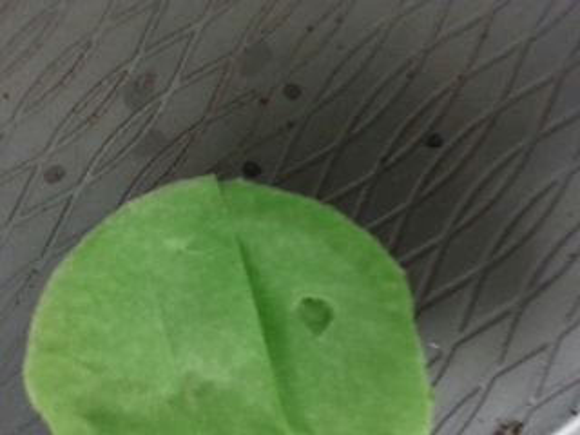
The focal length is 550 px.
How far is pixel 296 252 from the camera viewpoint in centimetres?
7.8

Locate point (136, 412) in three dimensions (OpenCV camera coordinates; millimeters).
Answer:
(-22, 27, 77)

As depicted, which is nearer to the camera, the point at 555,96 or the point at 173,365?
the point at 173,365

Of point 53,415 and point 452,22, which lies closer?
point 53,415

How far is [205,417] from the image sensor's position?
0.078 metres

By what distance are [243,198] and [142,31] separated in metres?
0.062

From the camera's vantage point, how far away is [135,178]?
119 mm

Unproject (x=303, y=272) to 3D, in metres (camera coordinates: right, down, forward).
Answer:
(0.001, 0.008, 0.079)

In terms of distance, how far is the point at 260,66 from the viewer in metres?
0.121

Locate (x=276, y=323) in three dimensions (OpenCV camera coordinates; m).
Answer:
(-0.003, 0.015, 0.079)

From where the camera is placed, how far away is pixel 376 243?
0.078m

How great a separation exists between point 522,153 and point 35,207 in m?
0.104

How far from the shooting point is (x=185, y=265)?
0.253 feet

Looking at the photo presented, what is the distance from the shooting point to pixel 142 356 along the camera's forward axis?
77 millimetres

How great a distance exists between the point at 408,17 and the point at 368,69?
0.047 ft

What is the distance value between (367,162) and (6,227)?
3.05 inches

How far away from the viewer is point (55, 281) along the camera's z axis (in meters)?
0.072

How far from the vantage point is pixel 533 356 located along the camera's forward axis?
116 mm

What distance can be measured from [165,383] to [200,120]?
6.1 cm

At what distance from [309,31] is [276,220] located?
2.33 inches
